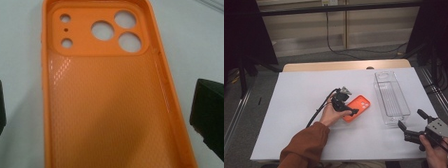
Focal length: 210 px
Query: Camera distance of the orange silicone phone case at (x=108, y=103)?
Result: About 4.9 inches.
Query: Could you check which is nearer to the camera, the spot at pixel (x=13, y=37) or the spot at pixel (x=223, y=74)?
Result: The spot at pixel (x=13, y=37).
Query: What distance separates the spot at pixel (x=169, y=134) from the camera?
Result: About 5.0 inches.
